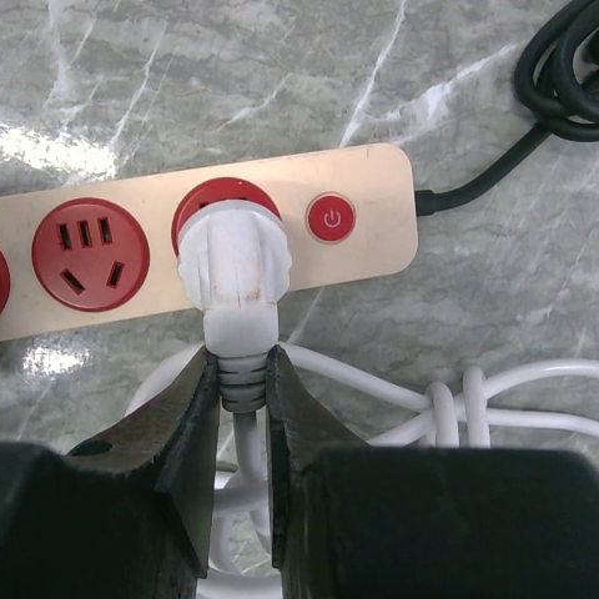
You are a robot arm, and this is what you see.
If this photo were mirrored top-to-bottom, would the white plug appear on the right or left of the beige power strip?

left

If you cut the photo vertically between the white plug and the beige power strip, would the beige power strip be on the left-hand piece?

no

